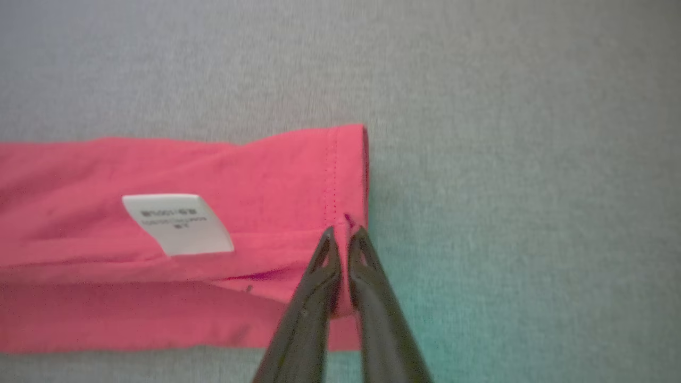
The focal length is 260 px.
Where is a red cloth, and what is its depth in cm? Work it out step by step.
Pixel: (98, 293)
Edge pixels: (181, 141), (186, 346)
Size in pixels = sqrt((186 - 181)**2 + (346 - 141)**2) = 205 px
Physical size ~ 11.6 cm
Distance = focal length * physical size / size in pixels = 260 * 11.6 / 205 = 14.7 cm
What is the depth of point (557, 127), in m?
0.15
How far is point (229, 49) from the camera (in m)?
0.19
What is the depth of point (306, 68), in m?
0.17
